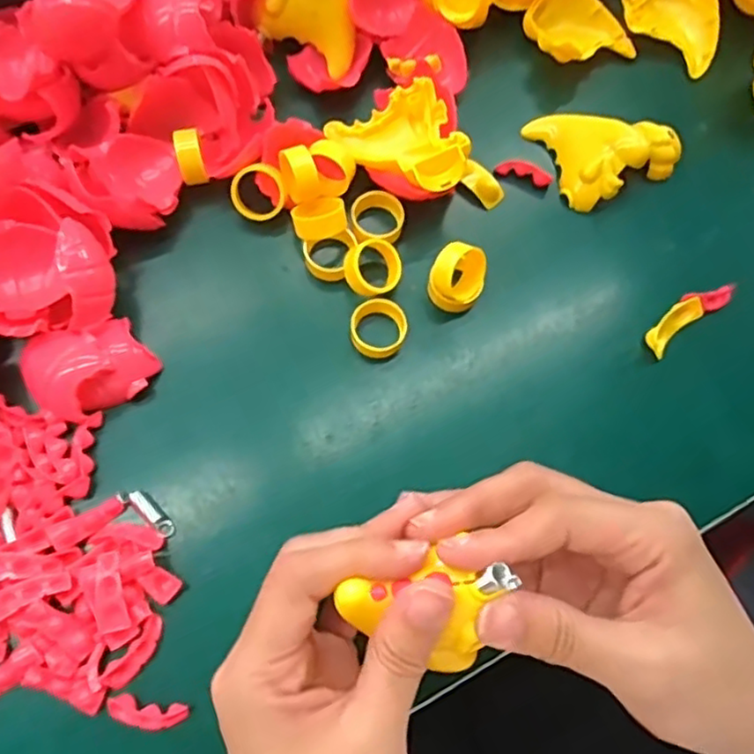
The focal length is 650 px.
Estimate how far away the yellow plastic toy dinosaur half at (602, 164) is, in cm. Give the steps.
Opposite edges: (522, 136), (679, 137)
Actual size ≈ 8.0 cm
Size in pixels = sqrt((679 - 522)^2 + (137 - 136)^2) = 157 px
Distance from the camera = focal length * actual size / size in pixels = 650 * 8.0 / 157 = 33.1 cm
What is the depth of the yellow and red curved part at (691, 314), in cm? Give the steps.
Opposite edges: (651, 351), (732, 284)
Actual size ≈ 5.1 cm
Size in pixels = sqrt((732 - 651)^2 + (351 - 284)^2) = 105 px
Distance from the camera = focal length * actual size / size in pixels = 650 * 5.1 / 105 = 31.6 cm
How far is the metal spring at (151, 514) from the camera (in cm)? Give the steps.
Opposite edges: (132, 491), (171, 536)
Actual size ≈ 2.5 cm
Size in pixels = sqrt((171 - 132)^2 + (536 - 491)^2) = 60 px
Distance from the camera = focal length * actual size / size in pixels = 650 * 2.5 / 60 = 27.1 cm
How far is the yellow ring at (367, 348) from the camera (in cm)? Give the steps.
Opposite edges: (378, 298), (378, 359)
Actual size ≈ 2.8 cm
Size in pixels = 359 - 298 = 61 px
Distance from the camera = focal length * actual size / size in pixels = 650 * 2.8 / 61 = 29.8 cm
